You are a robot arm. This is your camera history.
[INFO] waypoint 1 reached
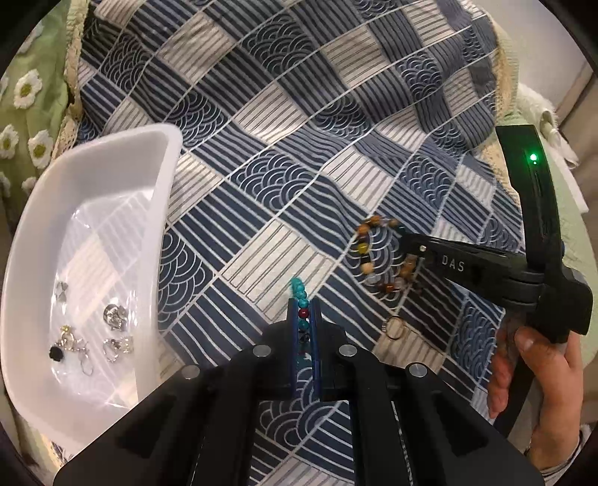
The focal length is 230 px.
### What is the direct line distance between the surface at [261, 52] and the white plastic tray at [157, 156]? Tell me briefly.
My estimate is 176 mm.

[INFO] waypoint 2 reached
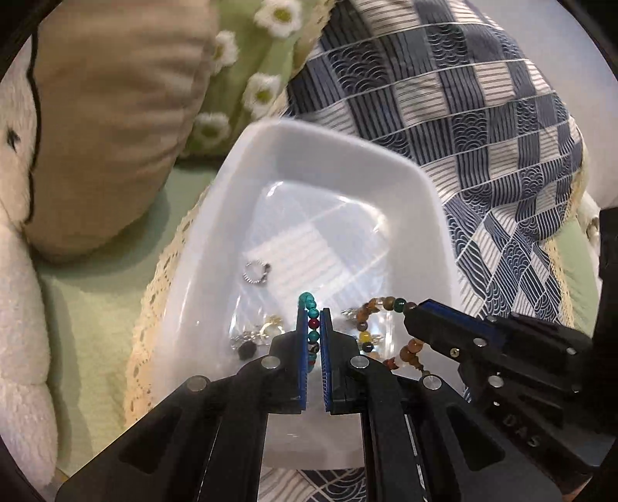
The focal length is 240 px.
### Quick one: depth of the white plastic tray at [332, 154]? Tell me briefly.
I'd estimate 240 mm.

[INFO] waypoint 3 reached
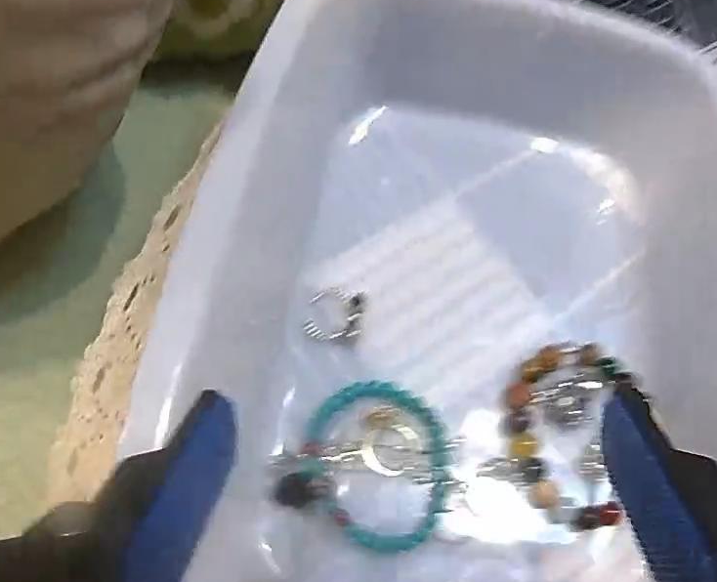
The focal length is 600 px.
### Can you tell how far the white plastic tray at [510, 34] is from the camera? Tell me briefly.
Roughly 254 mm from the viewpoint.

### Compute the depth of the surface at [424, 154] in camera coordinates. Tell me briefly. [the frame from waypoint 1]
About 281 mm from the camera.

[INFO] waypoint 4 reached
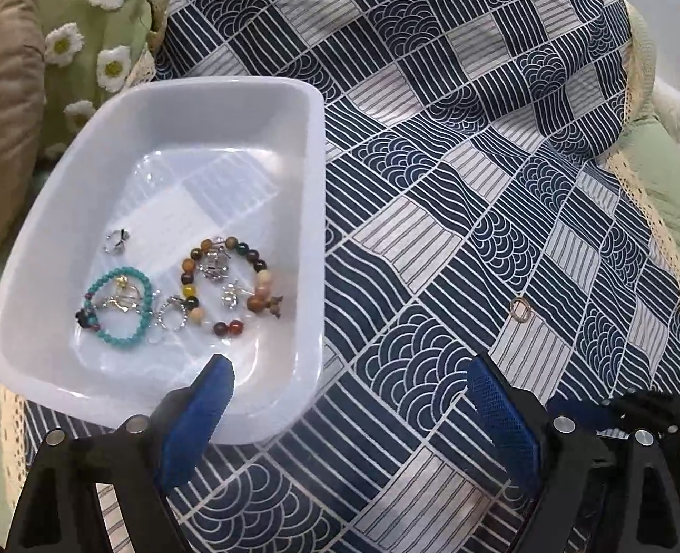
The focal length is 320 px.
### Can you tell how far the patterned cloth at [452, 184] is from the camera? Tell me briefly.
That's 303 mm.

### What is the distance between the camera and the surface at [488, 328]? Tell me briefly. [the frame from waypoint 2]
About 97 mm.

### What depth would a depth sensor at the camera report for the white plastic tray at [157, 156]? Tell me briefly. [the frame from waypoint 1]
It's 181 mm away.

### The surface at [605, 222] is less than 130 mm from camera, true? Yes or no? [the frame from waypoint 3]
no

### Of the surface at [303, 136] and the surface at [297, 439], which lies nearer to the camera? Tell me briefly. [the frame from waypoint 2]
the surface at [297, 439]

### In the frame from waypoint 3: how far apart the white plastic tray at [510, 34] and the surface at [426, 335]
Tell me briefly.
Straight line: 143 mm.

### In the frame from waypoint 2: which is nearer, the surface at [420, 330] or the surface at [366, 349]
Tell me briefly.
The surface at [420, 330] is nearer.

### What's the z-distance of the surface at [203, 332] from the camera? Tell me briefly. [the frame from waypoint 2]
That's 139 mm.

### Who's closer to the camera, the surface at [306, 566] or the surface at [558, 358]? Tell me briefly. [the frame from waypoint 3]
The surface at [306, 566] is closest.

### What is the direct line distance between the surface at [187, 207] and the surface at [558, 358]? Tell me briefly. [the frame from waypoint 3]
Approximately 157 mm.

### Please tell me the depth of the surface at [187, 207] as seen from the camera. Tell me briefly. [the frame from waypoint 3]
About 213 mm.

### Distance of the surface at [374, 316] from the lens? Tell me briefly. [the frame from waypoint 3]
Roughly 242 mm.

